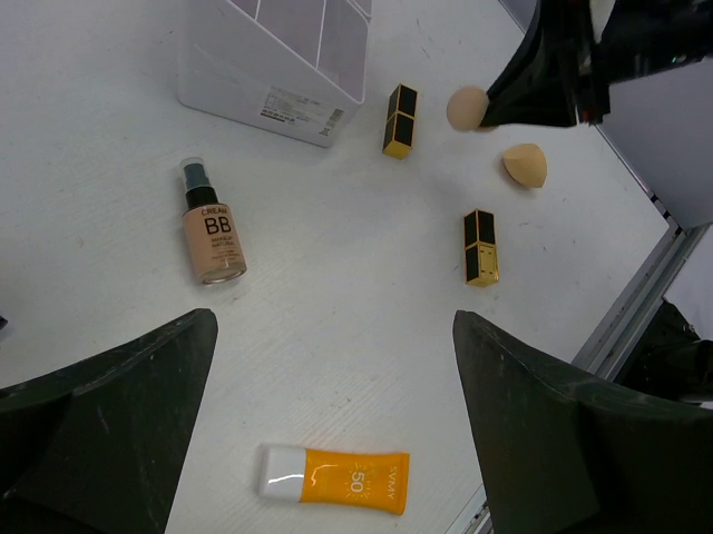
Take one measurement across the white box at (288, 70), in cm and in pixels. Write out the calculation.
True span ≈ 14.8 cm
Endpoints: (178, 64), (364, 75)
Span in the image = √((364 - 178)² + (75 - 64)²) = 186 px
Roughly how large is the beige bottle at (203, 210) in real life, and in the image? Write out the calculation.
True span ≈ 10.1 cm
Endpoints: (189, 158), (223, 280)
Span in the image = √((223 - 189)² + (280 - 158)²) = 127 px
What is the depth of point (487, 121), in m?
0.377
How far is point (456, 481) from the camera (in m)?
0.367
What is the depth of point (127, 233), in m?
0.323
